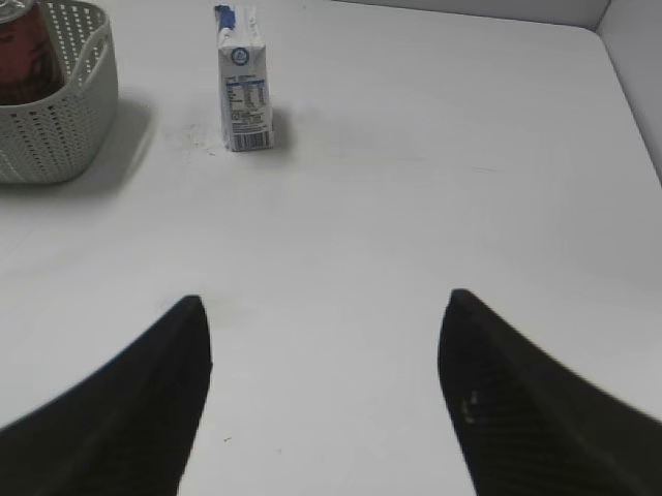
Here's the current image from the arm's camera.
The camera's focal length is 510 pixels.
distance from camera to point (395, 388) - 324 mm
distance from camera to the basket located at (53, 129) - 376 mm
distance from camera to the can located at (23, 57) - 363 mm
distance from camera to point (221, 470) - 293 mm
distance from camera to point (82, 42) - 436 mm
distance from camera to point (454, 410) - 113 mm
